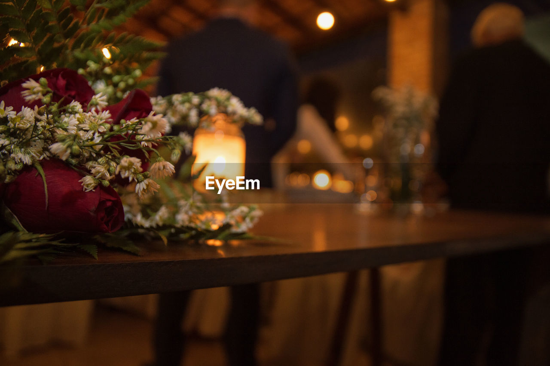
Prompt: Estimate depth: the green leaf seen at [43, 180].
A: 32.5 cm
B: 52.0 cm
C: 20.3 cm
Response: A: 32.5 cm

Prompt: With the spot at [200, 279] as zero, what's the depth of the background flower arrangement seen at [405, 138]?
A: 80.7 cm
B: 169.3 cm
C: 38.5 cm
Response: A: 80.7 cm

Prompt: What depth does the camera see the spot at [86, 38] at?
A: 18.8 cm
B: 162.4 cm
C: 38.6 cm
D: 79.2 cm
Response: C: 38.6 cm

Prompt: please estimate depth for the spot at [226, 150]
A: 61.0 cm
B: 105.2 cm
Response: A: 61.0 cm

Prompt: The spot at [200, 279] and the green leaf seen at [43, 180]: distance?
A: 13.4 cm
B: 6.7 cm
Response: A: 13.4 cm

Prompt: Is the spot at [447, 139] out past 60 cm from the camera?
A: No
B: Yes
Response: B: Yes

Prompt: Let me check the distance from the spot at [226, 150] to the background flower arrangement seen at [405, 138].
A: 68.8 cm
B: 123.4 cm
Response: A: 68.8 cm

